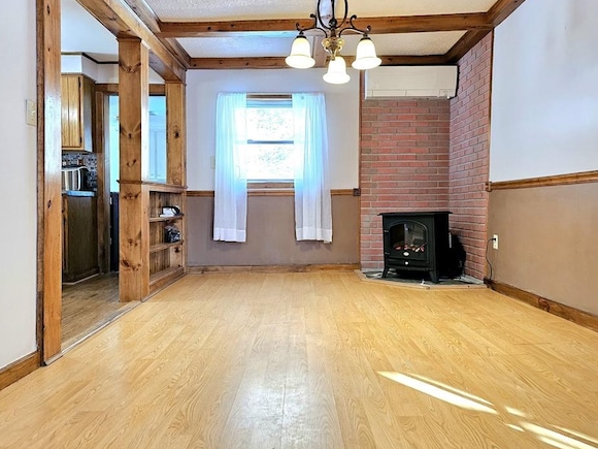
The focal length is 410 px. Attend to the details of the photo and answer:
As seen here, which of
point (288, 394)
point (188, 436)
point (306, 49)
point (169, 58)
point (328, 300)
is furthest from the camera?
point (169, 58)

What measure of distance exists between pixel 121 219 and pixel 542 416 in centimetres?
299

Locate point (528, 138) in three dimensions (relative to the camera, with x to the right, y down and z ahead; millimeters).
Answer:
(1740, -650, 3089)

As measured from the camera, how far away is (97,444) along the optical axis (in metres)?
1.28

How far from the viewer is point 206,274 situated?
4.58 metres

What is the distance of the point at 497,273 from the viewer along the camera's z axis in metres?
3.55

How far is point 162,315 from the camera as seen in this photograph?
2.84 metres

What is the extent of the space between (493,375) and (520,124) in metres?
2.21

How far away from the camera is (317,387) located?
1676mm

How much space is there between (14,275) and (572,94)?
325 cm

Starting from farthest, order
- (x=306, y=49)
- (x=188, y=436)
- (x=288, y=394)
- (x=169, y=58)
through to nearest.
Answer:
1. (x=169, y=58)
2. (x=306, y=49)
3. (x=288, y=394)
4. (x=188, y=436)

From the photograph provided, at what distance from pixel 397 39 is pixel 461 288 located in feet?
8.03

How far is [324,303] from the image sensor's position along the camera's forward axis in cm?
313

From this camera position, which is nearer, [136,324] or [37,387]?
[37,387]

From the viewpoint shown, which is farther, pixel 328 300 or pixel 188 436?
pixel 328 300

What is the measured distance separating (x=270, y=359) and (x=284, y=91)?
134 inches

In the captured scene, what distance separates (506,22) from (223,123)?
286 cm

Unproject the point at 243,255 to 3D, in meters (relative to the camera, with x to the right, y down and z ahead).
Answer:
(-0.63, 0.35, 4.68)

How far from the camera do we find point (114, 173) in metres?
5.00

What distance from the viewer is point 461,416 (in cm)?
144

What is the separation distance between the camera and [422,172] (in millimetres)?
4616

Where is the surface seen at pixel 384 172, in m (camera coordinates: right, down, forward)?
(0.96, -0.58, 4.61)

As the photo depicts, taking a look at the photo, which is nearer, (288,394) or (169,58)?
(288,394)
